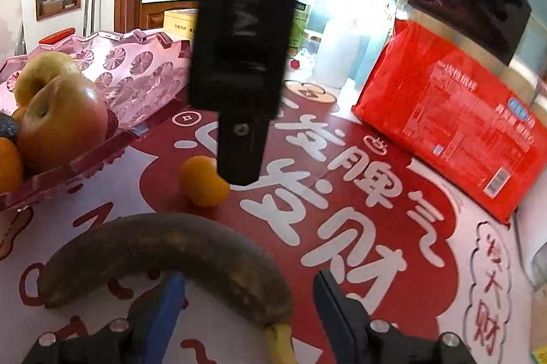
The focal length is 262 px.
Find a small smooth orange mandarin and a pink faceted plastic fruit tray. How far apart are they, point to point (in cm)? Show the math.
Small smooth orange mandarin: at (204, 182), depth ≈ 15.8 cm
Pink faceted plastic fruit tray: at (144, 54), depth ≈ 21.8 cm
Gap in the image plane ≈ 16.1 cm
Depth gap = 21.8 - 15.8 = 6.0 cm
Total distance = √(gap in the image plane² + depth gap²) = √(16.1² + 6.0²) = 17.2 cm
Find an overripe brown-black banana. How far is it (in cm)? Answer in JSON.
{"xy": [171, 249], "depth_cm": 12.0}
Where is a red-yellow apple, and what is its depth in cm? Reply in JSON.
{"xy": [62, 123], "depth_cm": 11.1}
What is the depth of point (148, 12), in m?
0.979
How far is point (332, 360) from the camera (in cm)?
12.2
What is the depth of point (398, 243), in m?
0.186
